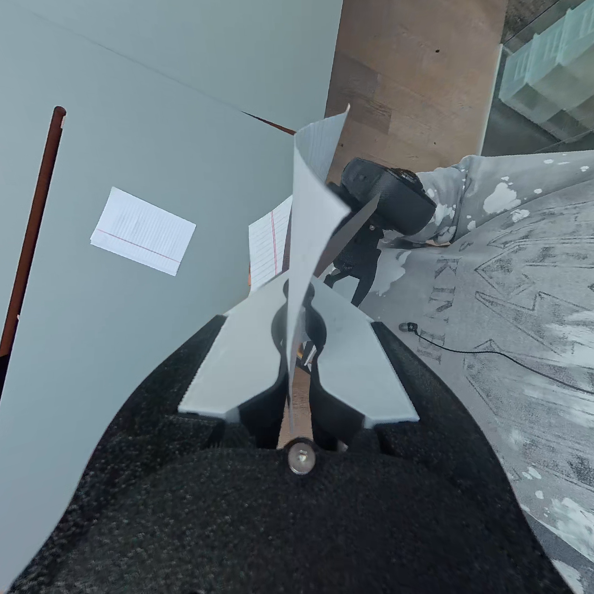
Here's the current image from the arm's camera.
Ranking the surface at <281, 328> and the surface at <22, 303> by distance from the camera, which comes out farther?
the surface at <22, 303>
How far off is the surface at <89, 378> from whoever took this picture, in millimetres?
574 mm
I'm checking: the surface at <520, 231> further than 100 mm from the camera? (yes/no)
yes
